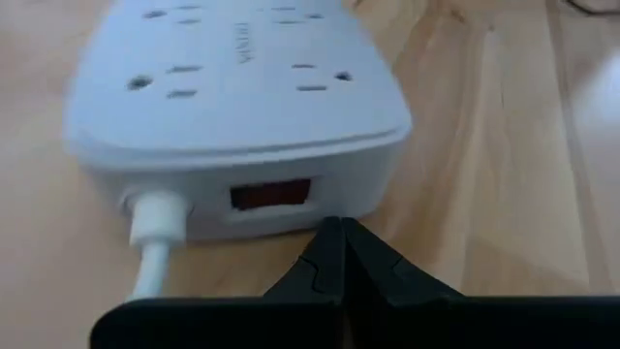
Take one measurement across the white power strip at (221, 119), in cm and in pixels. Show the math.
Actual span: about 9.1 cm
Endpoints: (66, 119), (410, 119)
Apparent span = 410 - 66 = 344 px
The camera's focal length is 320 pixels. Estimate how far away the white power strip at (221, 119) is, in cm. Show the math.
Depth = focal length * actual span / apparent span = 320 * 9.1 / 344 = 8.5 cm
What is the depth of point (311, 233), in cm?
11.1
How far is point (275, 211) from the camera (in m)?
0.096
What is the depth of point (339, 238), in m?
0.085
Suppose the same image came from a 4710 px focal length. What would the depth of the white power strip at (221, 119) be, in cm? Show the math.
Depth = focal length * actual span / apparent span = 4710 * 9.1 / 344 = 124.6 cm
